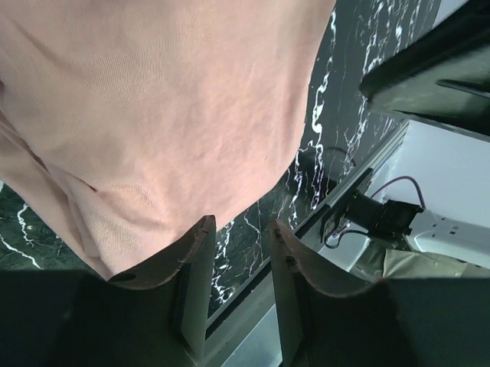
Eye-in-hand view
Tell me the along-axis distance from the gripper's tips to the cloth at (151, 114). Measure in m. 0.053
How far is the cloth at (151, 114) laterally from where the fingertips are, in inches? left 2.0
